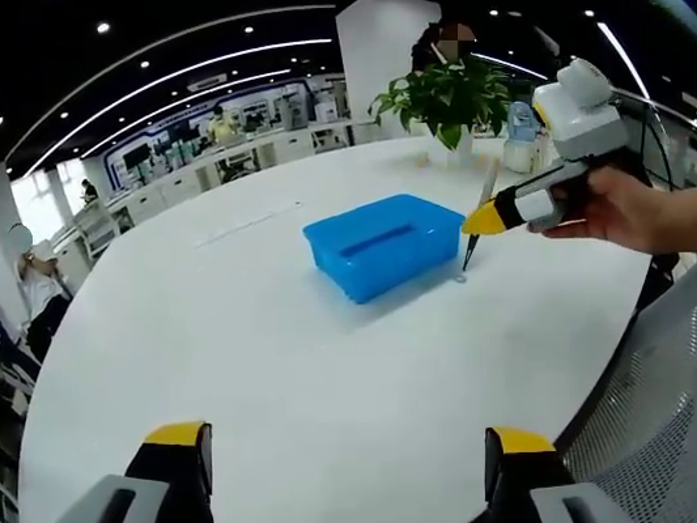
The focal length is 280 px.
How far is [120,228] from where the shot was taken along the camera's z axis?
2.004 m

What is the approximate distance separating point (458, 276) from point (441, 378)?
14.0 cm

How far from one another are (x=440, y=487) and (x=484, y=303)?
185 mm

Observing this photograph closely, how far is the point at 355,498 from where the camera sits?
0.126m

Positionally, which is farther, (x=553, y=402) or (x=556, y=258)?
(x=556, y=258)

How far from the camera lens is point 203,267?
0.418 metres

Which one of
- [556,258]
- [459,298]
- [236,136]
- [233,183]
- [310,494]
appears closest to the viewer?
[310,494]

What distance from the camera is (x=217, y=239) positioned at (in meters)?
0.504

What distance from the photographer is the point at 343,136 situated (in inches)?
138.17

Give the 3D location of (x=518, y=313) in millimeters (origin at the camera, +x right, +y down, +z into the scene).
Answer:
(171, 48, 236)

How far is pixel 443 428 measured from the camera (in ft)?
0.523

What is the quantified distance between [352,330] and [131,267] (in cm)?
57.7

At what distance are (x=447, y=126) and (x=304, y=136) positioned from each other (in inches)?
83.89

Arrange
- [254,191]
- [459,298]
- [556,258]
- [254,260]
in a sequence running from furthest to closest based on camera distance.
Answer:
[254,191] → [254,260] → [556,258] → [459,298]

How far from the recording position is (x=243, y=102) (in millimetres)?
4205

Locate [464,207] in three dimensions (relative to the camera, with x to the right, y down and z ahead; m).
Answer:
(0.207, -0.101, 0.457)

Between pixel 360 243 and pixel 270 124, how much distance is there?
509.4cm

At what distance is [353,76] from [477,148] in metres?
2.463

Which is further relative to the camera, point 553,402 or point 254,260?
point 254,260

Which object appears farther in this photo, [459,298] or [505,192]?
[459,298]

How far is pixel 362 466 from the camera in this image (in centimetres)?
14.6

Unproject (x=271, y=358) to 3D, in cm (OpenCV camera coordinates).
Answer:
(-7.3, 9.0, 23.9)

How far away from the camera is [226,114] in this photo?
4.032 metres
